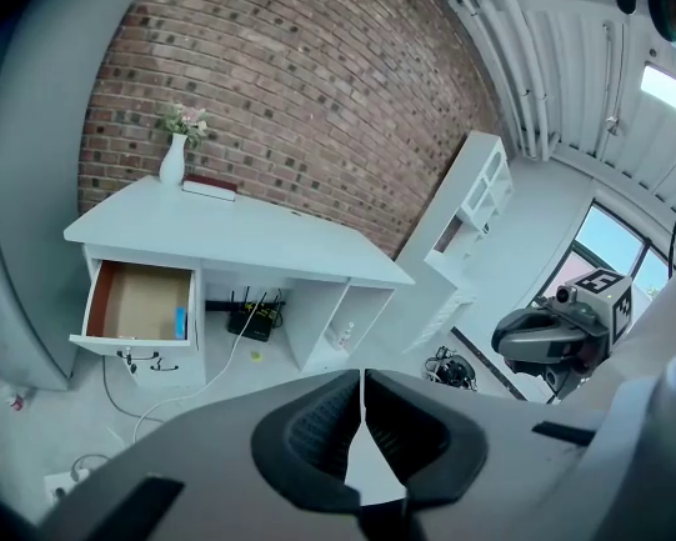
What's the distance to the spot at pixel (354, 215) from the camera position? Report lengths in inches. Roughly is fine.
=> approx. 54 in
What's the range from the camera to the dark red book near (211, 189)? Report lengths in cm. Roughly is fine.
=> approx. 73 cm
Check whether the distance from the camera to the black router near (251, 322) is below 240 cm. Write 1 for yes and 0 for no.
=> 1
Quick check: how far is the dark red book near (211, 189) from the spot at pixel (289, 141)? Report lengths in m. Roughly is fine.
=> approx. 0.46 m
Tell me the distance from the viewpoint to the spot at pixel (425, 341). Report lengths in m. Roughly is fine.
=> approx. 1.75 m
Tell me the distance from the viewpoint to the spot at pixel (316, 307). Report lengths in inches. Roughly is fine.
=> approx. 39 in
